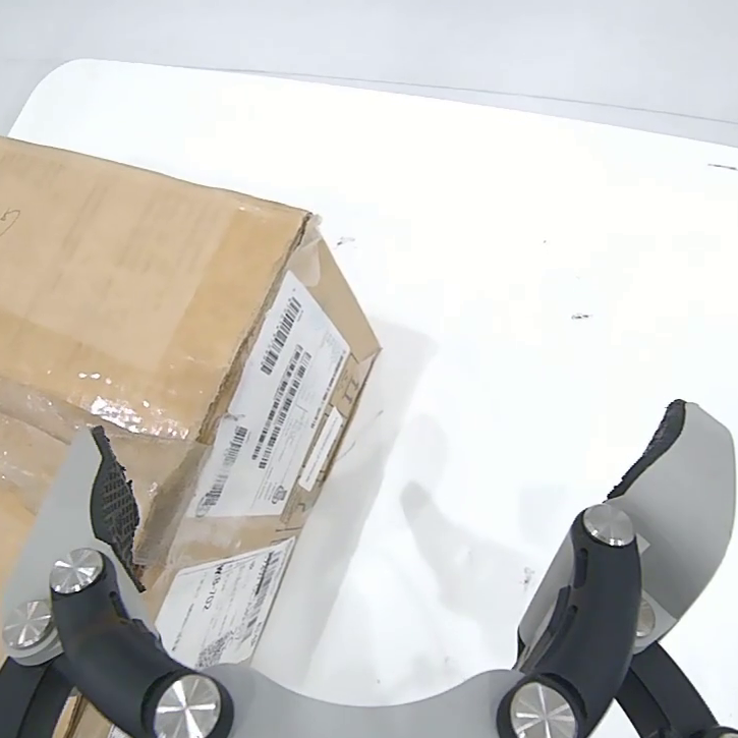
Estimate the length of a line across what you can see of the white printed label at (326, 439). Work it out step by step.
Real size ≈ 5.0 cm
Opposite edges: (304, 489), (339, 412)
Apparent size = √((339 - 304)² + (489 - 412)²) = 85 px
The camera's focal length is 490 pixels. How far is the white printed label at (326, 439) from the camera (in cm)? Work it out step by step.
Depth = focal length · real size / apparent size = 490 · 5.0 / 85 = 28.8 cm
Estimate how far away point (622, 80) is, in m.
1.079
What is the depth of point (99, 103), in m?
0.453
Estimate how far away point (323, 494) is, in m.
0.324
